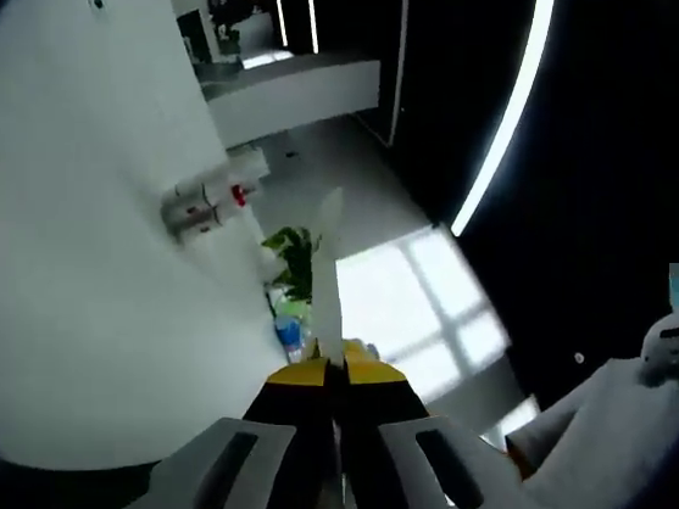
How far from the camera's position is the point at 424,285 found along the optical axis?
2.676m

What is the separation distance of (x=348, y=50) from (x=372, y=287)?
2.948 metres

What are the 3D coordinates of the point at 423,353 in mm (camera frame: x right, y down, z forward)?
(831, 987, 2337)

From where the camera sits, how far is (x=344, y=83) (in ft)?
8.438

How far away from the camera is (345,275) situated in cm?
274.5

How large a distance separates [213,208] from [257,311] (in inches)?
19.89

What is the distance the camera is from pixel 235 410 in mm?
339

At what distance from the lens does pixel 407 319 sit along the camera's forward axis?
8.254ft

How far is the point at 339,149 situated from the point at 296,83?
1285 mm

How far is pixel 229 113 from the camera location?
92.47 inches

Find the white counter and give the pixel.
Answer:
(72, 264)

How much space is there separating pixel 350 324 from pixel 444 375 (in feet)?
3.601

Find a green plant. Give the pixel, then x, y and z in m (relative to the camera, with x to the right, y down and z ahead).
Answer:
(291,255), at (-0.214, 0.003, 1.155)

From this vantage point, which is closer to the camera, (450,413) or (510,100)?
(510,100)

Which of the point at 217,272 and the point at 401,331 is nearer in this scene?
the point at 217,272

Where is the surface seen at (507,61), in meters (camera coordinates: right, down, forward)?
(1.534, -1.688, 1.446)

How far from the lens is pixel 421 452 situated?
47mm

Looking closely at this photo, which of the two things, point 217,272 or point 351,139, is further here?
point 351,139

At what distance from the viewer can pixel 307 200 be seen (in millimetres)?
3104
